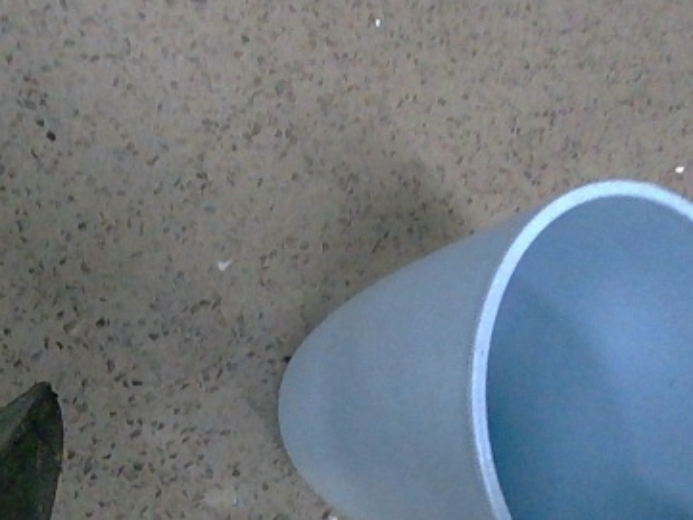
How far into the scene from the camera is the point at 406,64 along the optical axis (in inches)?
10.05

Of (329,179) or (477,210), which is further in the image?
(477,210)

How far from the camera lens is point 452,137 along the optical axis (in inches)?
10.18

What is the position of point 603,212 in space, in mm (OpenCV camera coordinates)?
(45, -8, 137)

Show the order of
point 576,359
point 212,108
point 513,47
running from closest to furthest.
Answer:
point 576,359 → point 212,108 → point 513,47

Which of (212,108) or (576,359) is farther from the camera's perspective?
(212,108)

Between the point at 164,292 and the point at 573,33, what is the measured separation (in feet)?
0.63

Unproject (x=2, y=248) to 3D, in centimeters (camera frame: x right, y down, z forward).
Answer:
(-8.3, -0.3, 18.2)

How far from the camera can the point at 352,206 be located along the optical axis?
0.767 feet

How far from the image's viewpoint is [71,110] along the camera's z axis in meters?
0.20

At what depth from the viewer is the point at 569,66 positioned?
11.59 inches

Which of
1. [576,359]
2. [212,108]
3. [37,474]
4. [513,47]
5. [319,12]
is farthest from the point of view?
[513,47]

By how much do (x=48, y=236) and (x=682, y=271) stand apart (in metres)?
0.14

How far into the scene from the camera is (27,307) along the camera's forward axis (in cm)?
18.2

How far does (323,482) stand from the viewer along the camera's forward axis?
17.8 cm

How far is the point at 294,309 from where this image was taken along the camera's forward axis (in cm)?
21.7

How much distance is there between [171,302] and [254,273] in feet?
0.08

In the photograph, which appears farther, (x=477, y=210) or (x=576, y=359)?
(x=477, y=210)

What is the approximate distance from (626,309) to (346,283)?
0.278ft

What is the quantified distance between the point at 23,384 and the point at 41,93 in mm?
74

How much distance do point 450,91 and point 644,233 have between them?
0.13m

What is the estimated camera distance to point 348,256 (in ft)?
0.75

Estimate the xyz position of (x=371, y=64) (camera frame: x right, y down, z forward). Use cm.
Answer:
(0.8, -6.3, 24.8)
